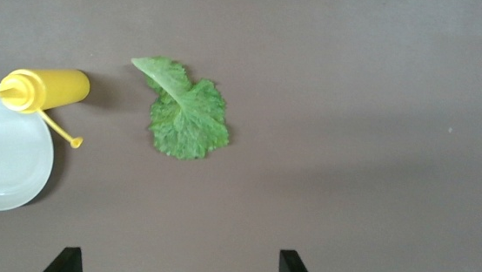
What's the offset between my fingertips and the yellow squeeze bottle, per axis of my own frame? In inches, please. left: 6.8 inches; up: 3.3 inches; forward: 7.7 inches
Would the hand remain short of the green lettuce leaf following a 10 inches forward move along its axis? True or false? true
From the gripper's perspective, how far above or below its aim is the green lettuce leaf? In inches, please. up: 2.0 inches
